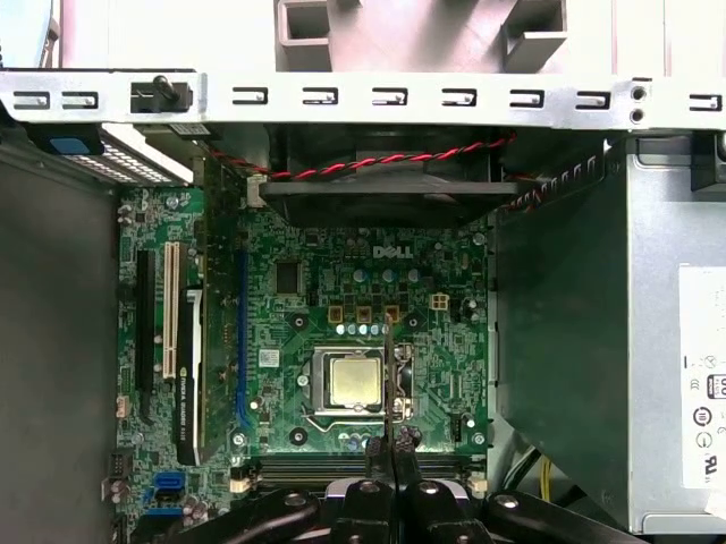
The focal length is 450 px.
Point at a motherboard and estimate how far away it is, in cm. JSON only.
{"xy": [258, 320], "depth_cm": 29.6}
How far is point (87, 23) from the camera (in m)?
0.309
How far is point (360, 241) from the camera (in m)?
0.296
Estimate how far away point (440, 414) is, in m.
0.296
